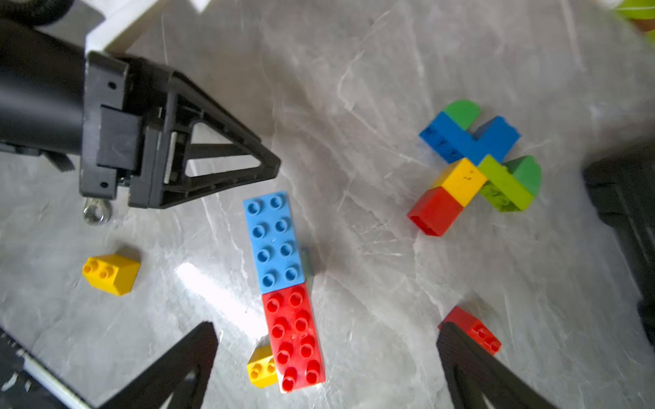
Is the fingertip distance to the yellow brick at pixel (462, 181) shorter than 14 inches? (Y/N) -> Y.
